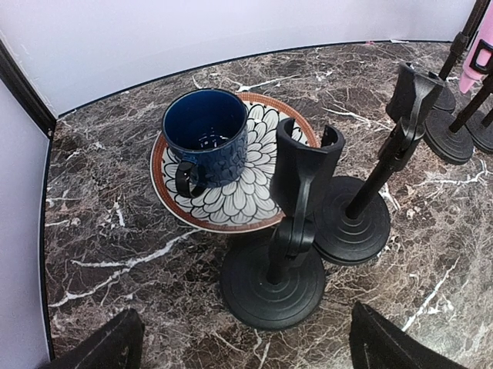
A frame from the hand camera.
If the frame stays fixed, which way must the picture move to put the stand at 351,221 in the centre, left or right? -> Left
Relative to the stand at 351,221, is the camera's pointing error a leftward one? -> Yes
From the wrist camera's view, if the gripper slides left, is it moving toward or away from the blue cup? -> Toward
